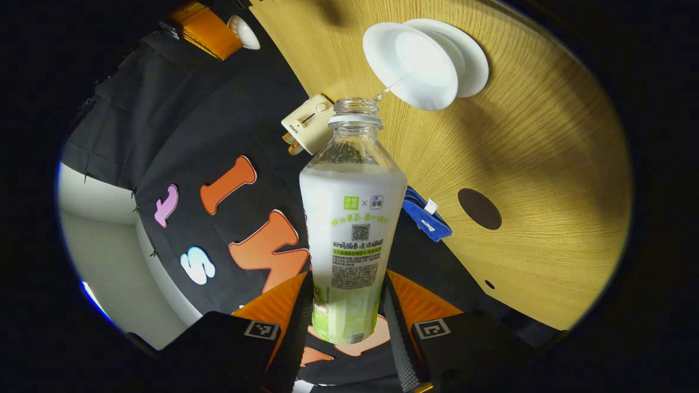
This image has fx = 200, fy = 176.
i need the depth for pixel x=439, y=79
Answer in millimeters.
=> 124 millimeters
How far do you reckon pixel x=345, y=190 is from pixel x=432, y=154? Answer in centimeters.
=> 31.6 centimeters
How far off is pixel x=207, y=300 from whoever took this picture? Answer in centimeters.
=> 66.0 centimeters
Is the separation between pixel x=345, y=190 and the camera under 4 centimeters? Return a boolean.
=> False
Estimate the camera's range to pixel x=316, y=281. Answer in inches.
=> 4.3 inches
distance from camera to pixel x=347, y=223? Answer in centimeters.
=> 8.5 centimeters
